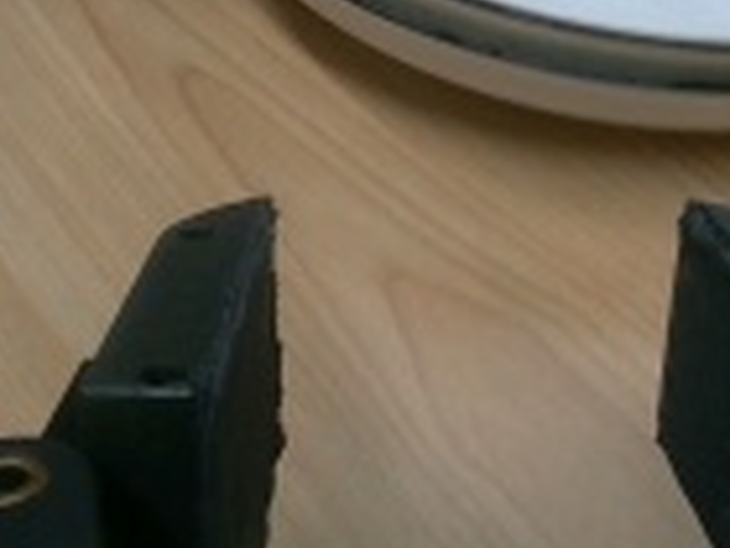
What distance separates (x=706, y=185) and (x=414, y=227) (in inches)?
1.99

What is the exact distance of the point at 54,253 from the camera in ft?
0.590

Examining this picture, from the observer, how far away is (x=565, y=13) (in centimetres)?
20.4

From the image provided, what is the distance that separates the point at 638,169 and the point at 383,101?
0.046m

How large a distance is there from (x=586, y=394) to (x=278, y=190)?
0.061 m

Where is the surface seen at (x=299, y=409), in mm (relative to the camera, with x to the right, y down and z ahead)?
(-9, 19, 164)

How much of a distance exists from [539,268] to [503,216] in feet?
0.039

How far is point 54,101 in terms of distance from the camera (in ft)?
0.657

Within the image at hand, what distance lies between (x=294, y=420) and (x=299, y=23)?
0.086m

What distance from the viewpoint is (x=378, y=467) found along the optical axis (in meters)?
0.158

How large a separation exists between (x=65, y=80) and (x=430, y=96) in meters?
0.066

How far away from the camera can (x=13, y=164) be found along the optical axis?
0.191m

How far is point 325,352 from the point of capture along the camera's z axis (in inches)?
6.68

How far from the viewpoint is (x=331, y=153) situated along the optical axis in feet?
0.636

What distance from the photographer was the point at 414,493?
0.156 m

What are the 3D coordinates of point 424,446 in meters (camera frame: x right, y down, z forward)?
(0.008, 0.024, 0.161)

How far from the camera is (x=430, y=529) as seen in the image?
6.01 inches

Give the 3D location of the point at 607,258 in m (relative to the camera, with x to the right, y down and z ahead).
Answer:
(0.039, -0.003, 0.181)
